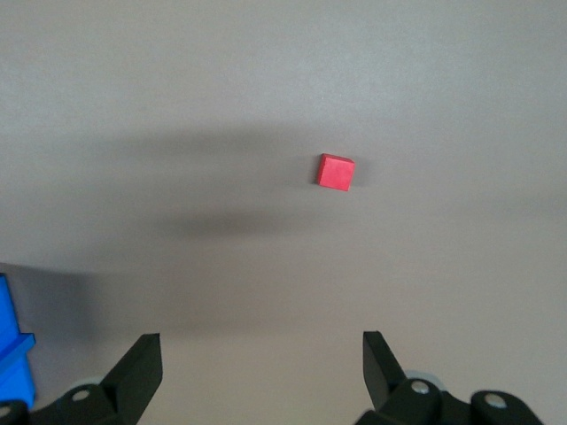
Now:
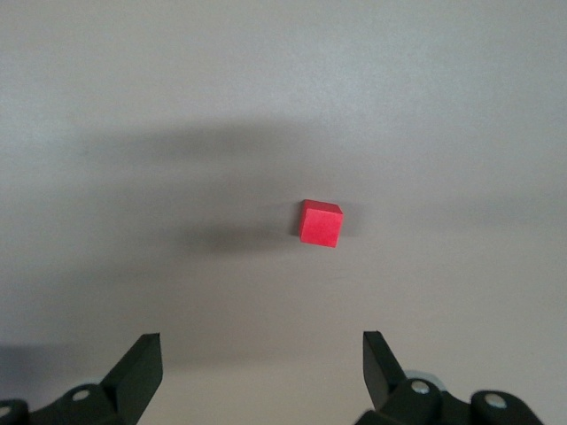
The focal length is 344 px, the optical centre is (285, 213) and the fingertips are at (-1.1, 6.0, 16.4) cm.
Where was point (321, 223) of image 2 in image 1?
[336, 170]
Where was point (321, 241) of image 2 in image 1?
[336, 185]
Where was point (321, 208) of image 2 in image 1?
[336, 159]
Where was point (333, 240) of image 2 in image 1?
[346, 185]
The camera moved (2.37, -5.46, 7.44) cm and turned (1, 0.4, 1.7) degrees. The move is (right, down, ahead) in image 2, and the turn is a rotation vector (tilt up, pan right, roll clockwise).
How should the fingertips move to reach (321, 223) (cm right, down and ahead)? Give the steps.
Match in image 1: (336, 170)
Lens distortion: small
With the camera's turn undone = (336, 170) rotated by (-1, -0.4, -1.7) degrees = (332, 175)
Parallax in y = 175 - 223 = -48 px
Pixels from centre = 175 - 213 = -38 px
Depth = (focal length * move down - pixels from centre * move ahead) / parallax = (344 * (-5.46) - (-38) * 7.44) / (-48) = (-1878.24 - (-282.72)) / (-48) = -1595.52 / (-48) = 33.2 cm
Right of the camera = (x - centre x) * depth / focal length = (321 - 285) * 33.2 / 344 = 3.5 cm
Down from the camera = (y - centre y) * depth / focal length = (223 - 213) * 33.2 / 344 = 1.0 cm
Offset = (right, down, depth) - fingertips = (3.5, 1.0, 33.2) - (-1.1, 6.0, 16.4) = (4.6, -5.0, 16.8) cm
If I closed now, would that point be between the fingertips? no
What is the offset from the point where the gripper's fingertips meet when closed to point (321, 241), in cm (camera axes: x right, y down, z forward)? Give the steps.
Match in image 1: (336, 185)
Lens distortion: small
With the camera's turn undone = (336, 185) rotated by (-1, -0.4, -1.7) degrees = (333, 190)
Parallax in y = 190 - 241 = -51 px
Pixels from centre = 190 - 213 = -23 px
Depth = (focal length * move down - pixels from centre * move ahead) / parallax = (344 * (-5.46) - (-23) * 7.44) / (-51) = (-1878.24 - (-171.12)) / (-51) = -1707.12 / (-51) = 33.5 cm
Right of the camera = (x - centre x) * depth / focal length = (321 - 285) * 33.5 / 344 = 3.5 cm
Down from the camera = (y - centre y) * depth / focal length = (241 - 213) * 33.5 / 344 = 2.7 cm
Offset = (right, down, depth) - fingertips = (3.5, 2.7, 33.5) - (-1.1, 6.0, 16.4) = (4.6, -3.3, 17.1) cm
If I closed now, would that point be between the fingertips? no
